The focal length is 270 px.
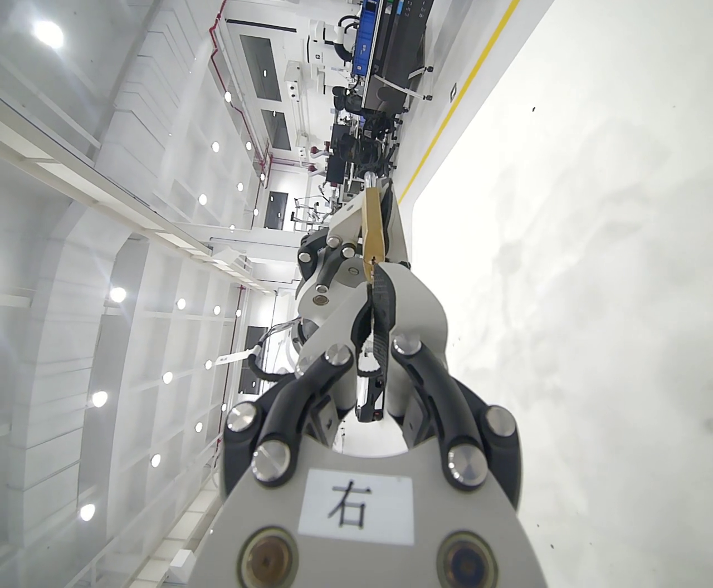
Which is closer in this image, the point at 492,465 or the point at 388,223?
the point at 492,465

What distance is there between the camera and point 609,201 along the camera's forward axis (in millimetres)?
191

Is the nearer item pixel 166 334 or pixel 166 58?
pixel 166 58

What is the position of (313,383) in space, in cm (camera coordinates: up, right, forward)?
(-3.0, -1.2, 7.5)

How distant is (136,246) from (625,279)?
449.8 cm

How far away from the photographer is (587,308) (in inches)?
7.99

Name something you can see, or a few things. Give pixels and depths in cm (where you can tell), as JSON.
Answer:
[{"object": "key", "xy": [368, 273]}, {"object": "padlock", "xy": [372, 222], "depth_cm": 14.2}]

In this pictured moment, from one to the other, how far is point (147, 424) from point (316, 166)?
5.616 metres

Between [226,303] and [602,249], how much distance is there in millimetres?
6546

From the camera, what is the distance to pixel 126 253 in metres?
3.309

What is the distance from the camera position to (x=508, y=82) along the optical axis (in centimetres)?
32.0

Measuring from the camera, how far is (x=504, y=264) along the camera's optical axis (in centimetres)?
31.0

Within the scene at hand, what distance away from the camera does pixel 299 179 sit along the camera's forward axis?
20.024 ft

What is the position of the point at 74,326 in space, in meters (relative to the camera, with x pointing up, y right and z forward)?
(-0.487, -2.980, 2.573)

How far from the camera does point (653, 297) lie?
0.156m

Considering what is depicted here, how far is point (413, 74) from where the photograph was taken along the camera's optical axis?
2.673m

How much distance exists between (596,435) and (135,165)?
426.8 cm

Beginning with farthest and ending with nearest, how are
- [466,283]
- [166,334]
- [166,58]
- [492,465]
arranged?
[166,334]
[166,58]
[466,283]
[492,465]
